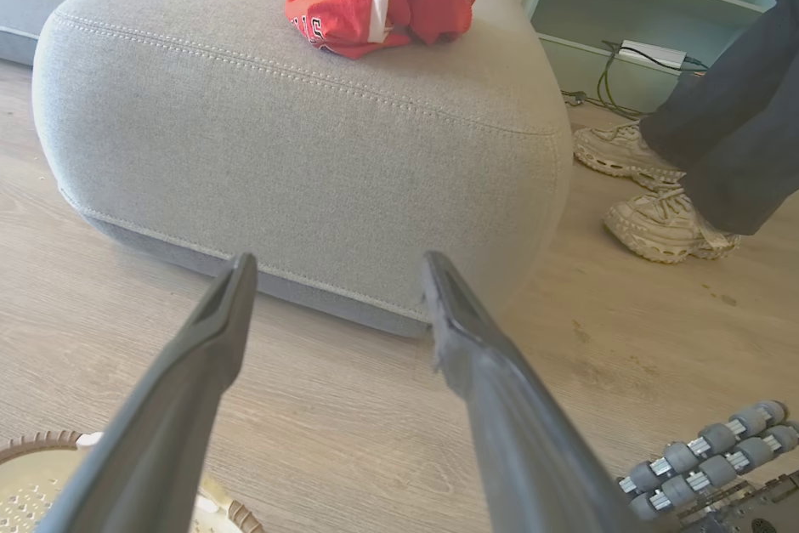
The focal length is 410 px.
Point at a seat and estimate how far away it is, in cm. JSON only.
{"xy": [286, 150], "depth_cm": 38.2}
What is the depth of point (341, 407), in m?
0.48
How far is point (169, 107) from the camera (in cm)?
38.7
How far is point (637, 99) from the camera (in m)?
1.39
